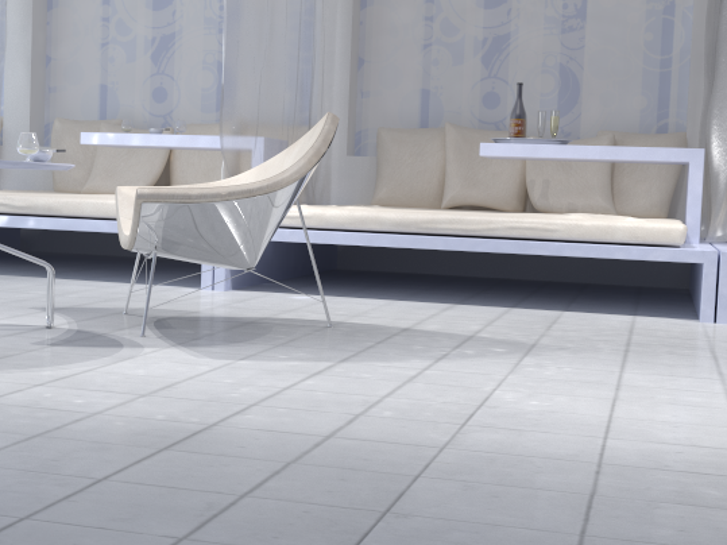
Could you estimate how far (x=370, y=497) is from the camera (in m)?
1.91

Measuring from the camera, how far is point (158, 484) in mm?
1917

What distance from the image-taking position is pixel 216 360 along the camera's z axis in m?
3.31

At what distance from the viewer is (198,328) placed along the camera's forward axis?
13.2 feet

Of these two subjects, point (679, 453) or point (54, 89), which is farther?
point (54, 89)

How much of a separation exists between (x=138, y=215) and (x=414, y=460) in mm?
1757

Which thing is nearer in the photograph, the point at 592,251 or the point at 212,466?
the point at 212,466

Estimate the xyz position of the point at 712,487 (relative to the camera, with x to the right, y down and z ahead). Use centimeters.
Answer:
(60, 37, 209)

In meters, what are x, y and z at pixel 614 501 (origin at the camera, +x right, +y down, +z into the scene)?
(0.41, 0.37, 1.96)

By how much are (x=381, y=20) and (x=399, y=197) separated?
119cm

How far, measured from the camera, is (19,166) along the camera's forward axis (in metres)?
3.49

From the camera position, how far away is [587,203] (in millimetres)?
6796

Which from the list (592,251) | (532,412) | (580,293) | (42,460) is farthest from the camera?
(580,293)

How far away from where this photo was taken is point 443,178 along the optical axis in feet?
23.4

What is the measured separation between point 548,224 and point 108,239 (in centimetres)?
363

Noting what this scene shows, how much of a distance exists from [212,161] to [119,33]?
49.2 inches

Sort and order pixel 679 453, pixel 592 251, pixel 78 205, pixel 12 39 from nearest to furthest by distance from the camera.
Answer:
pixel 679 453 < pixel 592 251 < pixel 78 205 < pixel 12 39

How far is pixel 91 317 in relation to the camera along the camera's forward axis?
421 centimetres

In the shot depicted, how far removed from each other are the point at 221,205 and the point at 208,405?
1.17 metres

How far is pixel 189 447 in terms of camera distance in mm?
2203

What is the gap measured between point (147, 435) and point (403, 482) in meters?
0.56

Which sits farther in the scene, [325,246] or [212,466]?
[325,246]

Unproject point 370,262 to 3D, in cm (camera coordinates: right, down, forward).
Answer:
(4, -6, 741)
